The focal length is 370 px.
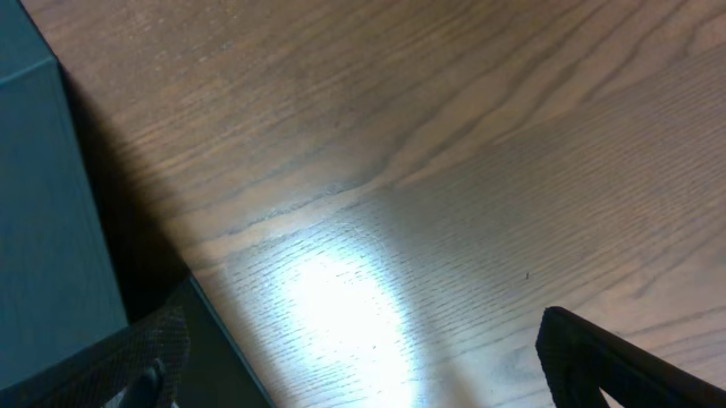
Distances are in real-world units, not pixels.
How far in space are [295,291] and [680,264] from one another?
31.8 centimetres

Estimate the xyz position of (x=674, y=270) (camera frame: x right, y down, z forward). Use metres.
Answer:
(0.263, 0.057, 0.305)

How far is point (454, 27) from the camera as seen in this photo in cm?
23.9

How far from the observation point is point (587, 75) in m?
0.25

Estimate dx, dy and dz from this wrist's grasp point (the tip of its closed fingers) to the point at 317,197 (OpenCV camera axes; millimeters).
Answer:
(-31, -38, 174)

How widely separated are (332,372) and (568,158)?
25.7 centimetres

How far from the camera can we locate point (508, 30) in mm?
242

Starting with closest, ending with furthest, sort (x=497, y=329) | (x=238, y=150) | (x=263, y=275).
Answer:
(x=238, y=150), (x=263, y=275), (x=497, y=329)

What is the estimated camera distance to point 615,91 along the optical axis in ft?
0.84

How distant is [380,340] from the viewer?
311 millimetres

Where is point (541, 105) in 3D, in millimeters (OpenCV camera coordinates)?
(128, -68, 258)

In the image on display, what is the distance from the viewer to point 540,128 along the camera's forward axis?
10.35 inches

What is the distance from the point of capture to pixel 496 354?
0.32 metres

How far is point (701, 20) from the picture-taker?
246mm

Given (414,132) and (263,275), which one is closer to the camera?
(414,132)

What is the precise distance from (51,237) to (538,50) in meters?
0.32

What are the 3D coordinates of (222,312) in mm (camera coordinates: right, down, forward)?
(-109, 88, 293)

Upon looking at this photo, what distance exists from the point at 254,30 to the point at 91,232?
0.16 meters

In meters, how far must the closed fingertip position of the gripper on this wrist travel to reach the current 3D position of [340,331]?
0.22

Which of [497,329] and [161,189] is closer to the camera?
[161,189]

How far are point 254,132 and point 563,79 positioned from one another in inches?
8.51

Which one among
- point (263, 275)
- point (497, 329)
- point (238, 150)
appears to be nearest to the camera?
point (238, 150)

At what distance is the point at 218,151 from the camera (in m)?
0.26

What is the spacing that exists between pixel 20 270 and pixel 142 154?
3.74 inches

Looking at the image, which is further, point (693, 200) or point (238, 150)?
point (693, 200)

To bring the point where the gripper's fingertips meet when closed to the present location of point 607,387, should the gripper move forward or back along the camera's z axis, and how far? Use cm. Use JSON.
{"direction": "back", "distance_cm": 2.5}

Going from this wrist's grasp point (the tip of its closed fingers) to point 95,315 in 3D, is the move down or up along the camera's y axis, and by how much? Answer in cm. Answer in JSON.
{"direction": "down", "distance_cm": 2.8}
